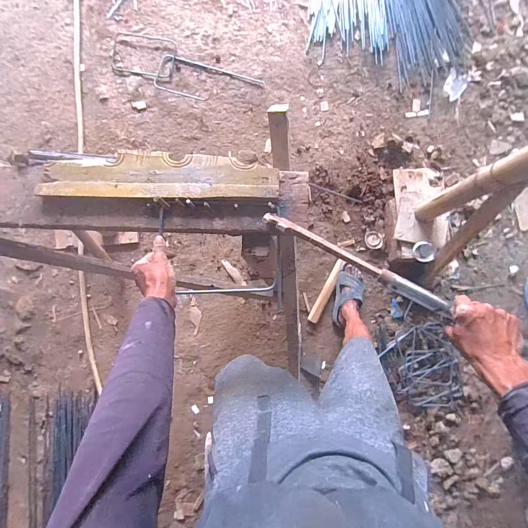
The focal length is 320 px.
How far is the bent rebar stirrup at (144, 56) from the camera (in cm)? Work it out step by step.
Opposite edges: (113, 42), (177, 53)
Actual size ≈ 27.3 cm
Size in the image = √((177 − 113)² + (53 − 42)²) = 65 px
Distance from the camera = focal length × actual size ÷ size in the image = 320 × 27.3 ÷ 65 = 134.4 cm
